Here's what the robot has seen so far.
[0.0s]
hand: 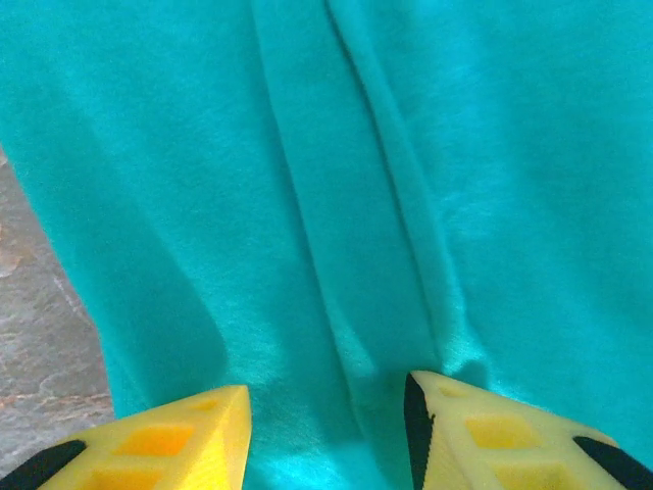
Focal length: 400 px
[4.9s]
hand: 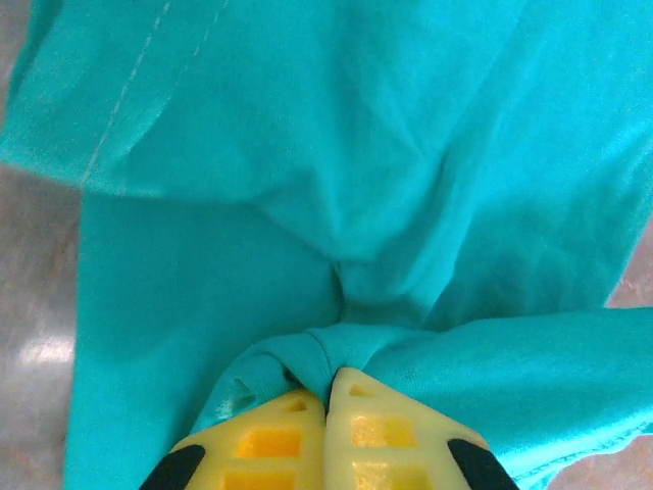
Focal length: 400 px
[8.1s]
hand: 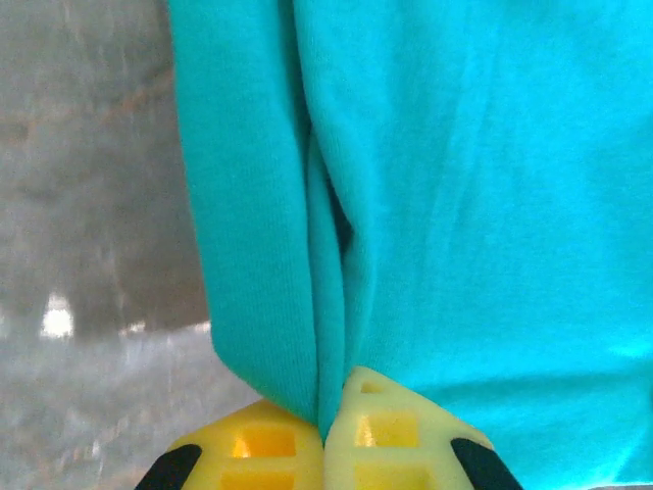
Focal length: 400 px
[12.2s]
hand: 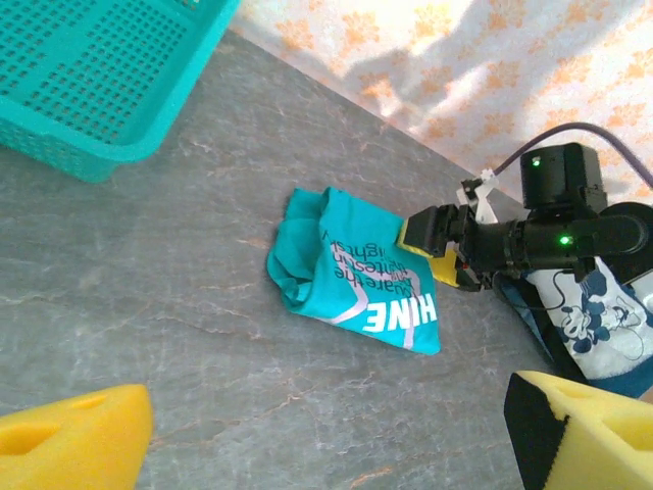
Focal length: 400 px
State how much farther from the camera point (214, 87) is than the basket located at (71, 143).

9 inches

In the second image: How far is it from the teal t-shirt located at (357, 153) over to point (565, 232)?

3 inches

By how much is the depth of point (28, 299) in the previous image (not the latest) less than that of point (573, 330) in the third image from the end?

1 inch

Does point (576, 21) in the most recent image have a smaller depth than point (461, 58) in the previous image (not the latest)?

No

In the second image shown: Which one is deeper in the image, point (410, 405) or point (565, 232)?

Point (565, 232)

